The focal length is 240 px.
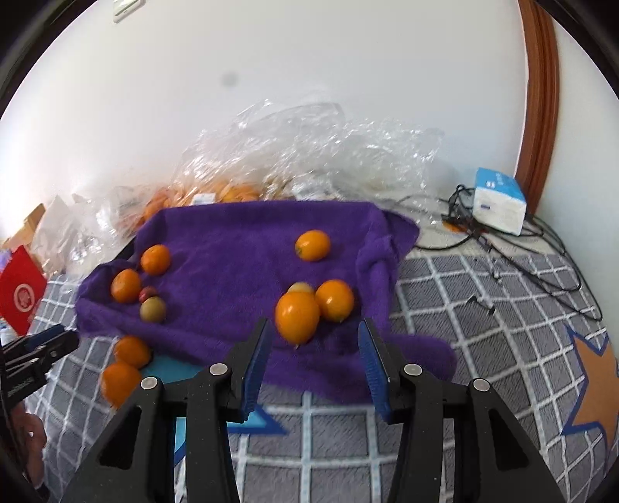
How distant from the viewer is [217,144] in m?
0.341

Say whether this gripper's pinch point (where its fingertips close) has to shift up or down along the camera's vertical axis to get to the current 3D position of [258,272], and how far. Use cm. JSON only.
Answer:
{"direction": "up", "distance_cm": 2.6}

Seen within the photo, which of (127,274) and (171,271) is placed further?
(171,271)

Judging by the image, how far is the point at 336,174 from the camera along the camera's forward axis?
325 millimetres

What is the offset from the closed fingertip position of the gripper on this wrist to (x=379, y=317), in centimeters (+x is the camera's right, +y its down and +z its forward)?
(4.3, 0.1, 2.7)

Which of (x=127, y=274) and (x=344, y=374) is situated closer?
(x=344, y=374)

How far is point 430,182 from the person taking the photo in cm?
33.2

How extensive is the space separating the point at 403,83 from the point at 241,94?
276 millimetres

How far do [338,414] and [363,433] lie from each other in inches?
0.87

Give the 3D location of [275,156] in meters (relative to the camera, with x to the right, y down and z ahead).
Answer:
(-0.065, -0.173, 0.358)

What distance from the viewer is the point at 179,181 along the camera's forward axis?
14.14 inches

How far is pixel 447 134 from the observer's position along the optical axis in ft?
1.128

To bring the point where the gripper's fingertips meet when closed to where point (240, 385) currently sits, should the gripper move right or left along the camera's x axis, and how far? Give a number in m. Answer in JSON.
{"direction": "left", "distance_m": 0.026}

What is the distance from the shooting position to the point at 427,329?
0.177m

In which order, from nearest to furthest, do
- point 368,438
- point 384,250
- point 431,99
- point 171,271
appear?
point 368,438 < point 384,250 < point 171,271 < point 431,99

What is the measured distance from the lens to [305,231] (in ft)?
0.948

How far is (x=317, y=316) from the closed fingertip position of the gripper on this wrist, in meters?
0.037

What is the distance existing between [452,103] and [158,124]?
1.839ft

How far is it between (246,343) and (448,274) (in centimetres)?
20.9

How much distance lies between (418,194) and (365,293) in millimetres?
225

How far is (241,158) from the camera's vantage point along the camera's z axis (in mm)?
358

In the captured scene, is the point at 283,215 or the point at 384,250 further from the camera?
the point at 283,215

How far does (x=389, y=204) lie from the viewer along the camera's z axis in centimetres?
32.3

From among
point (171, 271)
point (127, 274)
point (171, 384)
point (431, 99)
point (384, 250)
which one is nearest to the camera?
point (171, 384)

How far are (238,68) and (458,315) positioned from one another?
0.467 metres

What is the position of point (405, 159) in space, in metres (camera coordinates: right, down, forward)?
(0.136, -0.155, 0.318)

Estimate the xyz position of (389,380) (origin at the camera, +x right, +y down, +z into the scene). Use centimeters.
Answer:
(2.5, 4.0, 7.1)
